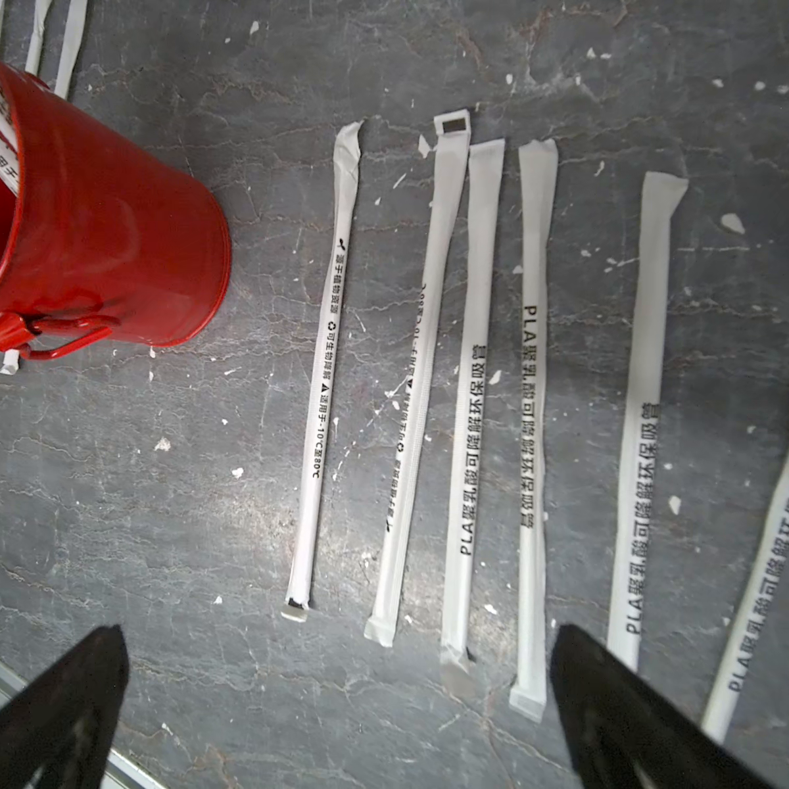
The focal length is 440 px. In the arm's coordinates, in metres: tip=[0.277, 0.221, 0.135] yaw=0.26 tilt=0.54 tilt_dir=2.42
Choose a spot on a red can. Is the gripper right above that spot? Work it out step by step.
Red can: at (98, 256)
Spot straight below the gripper: (429, 501)
Offset right in the image ≈ -0.111 m
Offset up in the image ≈ 0.097 m
Image right, in the arm's axes = (cos(yaw), sin(yaw)) = (cos(0.26), sin(0.26)) = (0.966, 0.257)
Image up, in the arm's axes = (-sin(yaw), cos(yaw)) = (-0.257, 0.966)
Move = offset right × image right + offset up × image up = -0.111 × (0.966, 0.257) + 0.097 × (-0.257, 0.966) = (-0.132, 0.065) m
New position = tip + move = (0.277, 0.221) + (-0.132, 0.065) = (0.145, 0.286) m
Length of the move = √((-0.132)² + 0.065²) = 0.147 m
Lined up (within 0.02 m)? 0.147 ≥ 0.02, so no
